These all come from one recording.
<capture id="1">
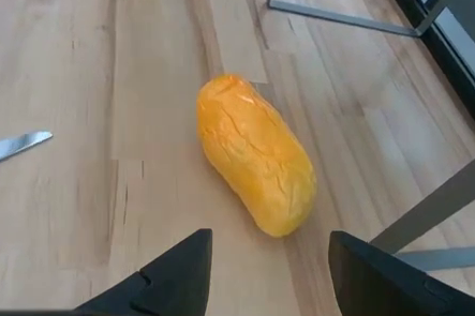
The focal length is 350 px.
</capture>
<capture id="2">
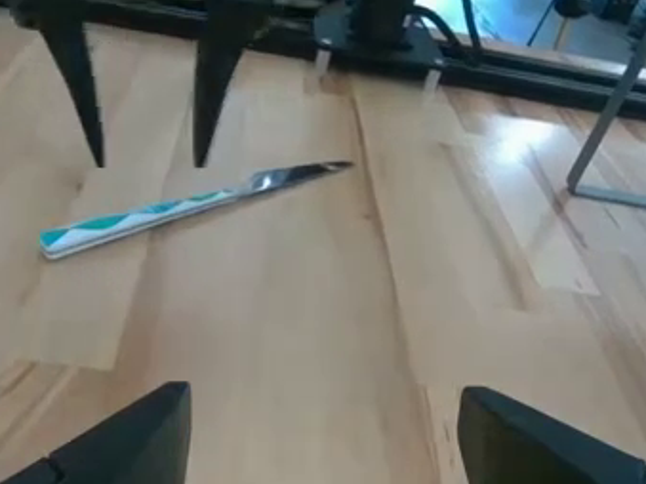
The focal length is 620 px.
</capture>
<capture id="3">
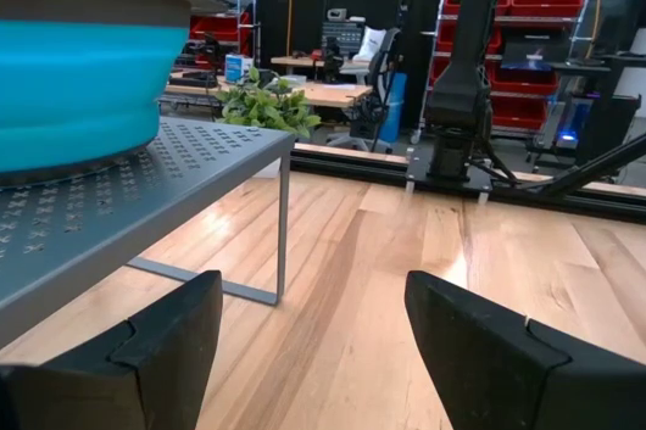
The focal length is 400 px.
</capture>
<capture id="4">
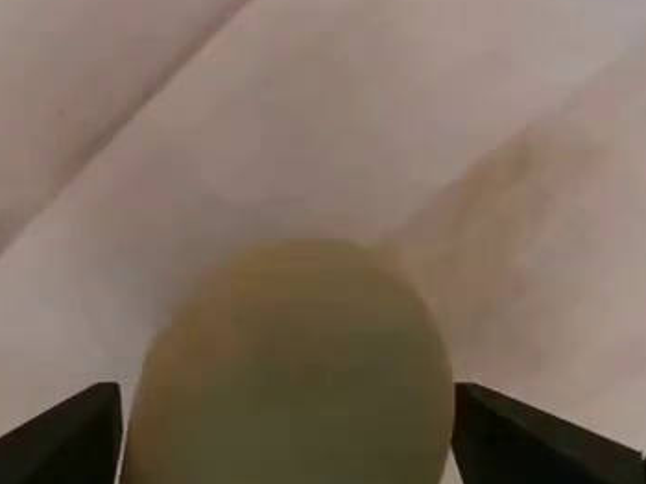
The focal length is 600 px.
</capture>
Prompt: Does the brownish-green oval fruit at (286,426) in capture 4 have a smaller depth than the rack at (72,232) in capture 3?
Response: yes

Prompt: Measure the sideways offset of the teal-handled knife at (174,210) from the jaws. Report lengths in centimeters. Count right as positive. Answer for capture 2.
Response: -7

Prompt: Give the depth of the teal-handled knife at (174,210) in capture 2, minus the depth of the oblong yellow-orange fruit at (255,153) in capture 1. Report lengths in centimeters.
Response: 15

